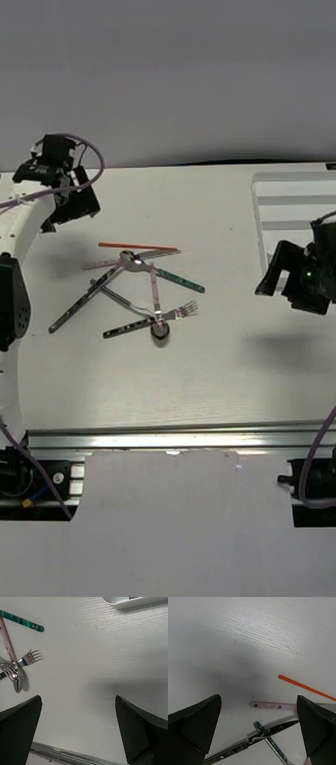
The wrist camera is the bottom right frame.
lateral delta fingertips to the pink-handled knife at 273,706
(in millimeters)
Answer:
Right: 24 millimeters
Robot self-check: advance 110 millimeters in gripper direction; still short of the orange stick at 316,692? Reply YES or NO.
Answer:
NO
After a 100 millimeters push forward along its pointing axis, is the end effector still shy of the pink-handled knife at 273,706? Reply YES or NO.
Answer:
NO
